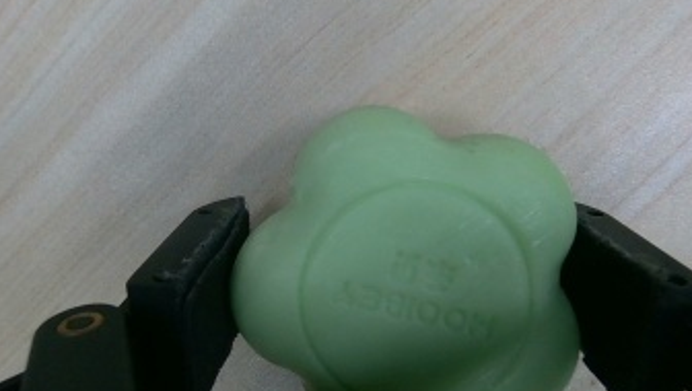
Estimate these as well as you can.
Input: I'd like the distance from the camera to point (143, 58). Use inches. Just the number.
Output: 4.3
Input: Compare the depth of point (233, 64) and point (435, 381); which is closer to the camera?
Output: point (435, 381)
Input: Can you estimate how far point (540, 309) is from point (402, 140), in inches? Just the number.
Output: 1.4
